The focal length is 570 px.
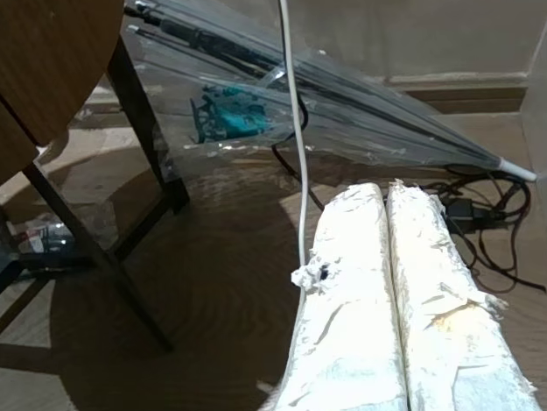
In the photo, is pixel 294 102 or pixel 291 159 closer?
pixel 294 102

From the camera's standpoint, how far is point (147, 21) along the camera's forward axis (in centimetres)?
74.7

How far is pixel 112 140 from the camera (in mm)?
949

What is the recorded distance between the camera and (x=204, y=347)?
0.741 meters

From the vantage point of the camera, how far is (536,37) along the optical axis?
757 millimetres

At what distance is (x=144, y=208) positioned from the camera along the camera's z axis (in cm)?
86.8

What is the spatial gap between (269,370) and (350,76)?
408mm

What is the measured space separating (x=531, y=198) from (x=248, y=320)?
43.5 centimetres

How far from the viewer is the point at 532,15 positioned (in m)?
0.725

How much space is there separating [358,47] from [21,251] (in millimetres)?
546

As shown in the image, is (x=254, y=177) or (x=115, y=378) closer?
(x=115, y=378)

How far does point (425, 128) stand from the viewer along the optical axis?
0.795 meters

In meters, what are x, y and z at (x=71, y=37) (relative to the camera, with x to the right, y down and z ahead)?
(-0.124, -0.104, 0.372)

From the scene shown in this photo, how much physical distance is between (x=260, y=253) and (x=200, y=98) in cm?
22.6

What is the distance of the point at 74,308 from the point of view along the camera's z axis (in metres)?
0.795

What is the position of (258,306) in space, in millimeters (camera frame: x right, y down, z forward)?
(-18, 137, 763)
